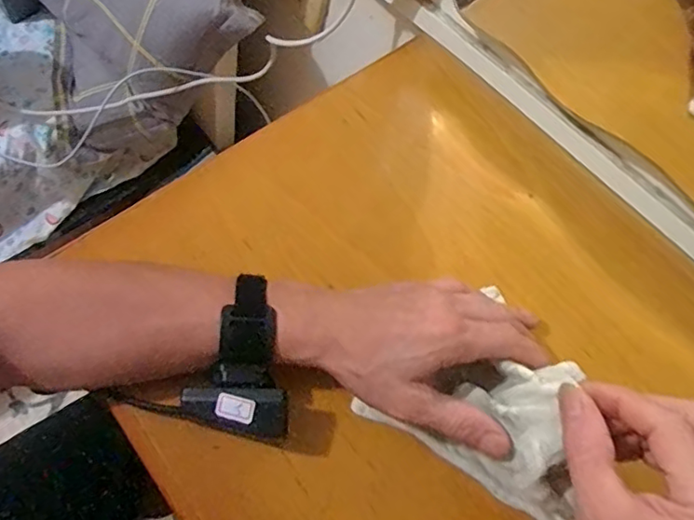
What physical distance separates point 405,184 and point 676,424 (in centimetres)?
26.1

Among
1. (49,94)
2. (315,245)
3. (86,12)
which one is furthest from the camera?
(49,94)

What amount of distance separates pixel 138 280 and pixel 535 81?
0.418m

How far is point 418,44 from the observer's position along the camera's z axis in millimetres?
579

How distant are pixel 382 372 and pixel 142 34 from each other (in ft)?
1.755

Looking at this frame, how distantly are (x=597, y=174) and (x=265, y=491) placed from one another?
15.45 inches

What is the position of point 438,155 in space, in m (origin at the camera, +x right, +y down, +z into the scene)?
(0.081, -0.100, 0.534)

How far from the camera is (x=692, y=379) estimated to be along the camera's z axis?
0.501 m

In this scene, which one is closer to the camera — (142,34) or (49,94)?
(142,34)

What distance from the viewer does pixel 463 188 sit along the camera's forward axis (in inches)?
20.69

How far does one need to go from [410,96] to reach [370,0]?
0.569 ft

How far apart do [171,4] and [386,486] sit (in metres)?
0.555

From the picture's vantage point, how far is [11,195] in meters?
0.813

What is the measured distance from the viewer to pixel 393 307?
1.313 ft

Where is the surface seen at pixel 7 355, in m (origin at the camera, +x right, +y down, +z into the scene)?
(-0.212, 0.059, 0.341)

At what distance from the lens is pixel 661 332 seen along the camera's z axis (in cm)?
51.4

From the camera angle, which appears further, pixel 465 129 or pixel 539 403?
pixel 465 129

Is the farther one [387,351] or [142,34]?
[142,34]

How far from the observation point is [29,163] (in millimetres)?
784

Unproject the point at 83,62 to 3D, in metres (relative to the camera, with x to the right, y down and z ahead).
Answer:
(-0.398, -0.297, 0.785)

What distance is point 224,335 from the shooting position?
14.85 inches

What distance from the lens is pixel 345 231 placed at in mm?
486

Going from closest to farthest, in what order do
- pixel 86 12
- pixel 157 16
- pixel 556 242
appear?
pixel 556 242
pixel 157 16
pixel 86 12
